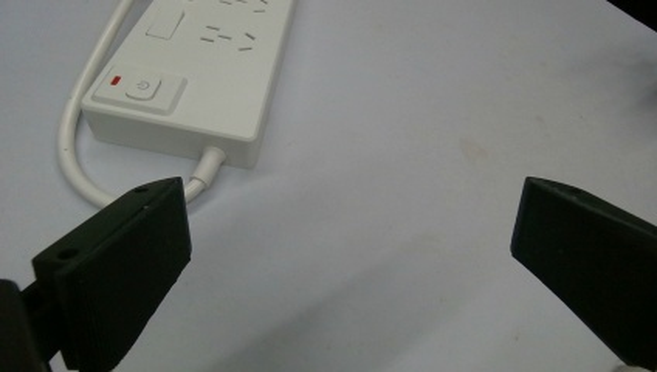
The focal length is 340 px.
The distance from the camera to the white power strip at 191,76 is 18.2 cm.
